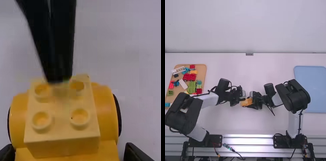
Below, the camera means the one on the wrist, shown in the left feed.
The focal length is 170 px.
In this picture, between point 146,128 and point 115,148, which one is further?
point 146,128

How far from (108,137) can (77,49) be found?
104 mm

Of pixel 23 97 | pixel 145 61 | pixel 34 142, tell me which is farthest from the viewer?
pixel 145 61

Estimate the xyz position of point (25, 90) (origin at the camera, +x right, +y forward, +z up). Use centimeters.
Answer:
(-4.5, 13.8, -0.8)

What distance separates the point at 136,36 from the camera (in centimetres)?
17.9

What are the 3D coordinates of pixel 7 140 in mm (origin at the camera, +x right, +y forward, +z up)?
(-49, 110, -40)

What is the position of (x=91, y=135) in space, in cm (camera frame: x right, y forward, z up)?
(0.4, 7.0, -2.3)

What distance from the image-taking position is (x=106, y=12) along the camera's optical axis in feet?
0.704

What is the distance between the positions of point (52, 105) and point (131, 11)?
7.07 inches

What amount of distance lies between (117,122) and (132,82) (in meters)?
0.061

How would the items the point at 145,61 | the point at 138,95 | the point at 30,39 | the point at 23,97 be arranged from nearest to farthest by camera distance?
1. the point at 23,97
2. the point at 138,95
3. the point at 145,61
4. the point at 30,39

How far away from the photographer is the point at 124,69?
5.88 inches

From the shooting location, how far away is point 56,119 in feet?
0.241

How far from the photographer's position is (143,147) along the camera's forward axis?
0.104 m

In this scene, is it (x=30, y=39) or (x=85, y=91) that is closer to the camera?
(x=85, y=91)

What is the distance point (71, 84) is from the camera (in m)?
0.085

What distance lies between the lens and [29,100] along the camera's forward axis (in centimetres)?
8.0

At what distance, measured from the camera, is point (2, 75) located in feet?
0.495

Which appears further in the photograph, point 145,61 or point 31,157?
point 145,61

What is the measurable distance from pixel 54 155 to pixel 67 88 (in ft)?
0.106

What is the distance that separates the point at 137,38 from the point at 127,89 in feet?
0.222

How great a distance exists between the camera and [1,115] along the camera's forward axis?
12.3 cm
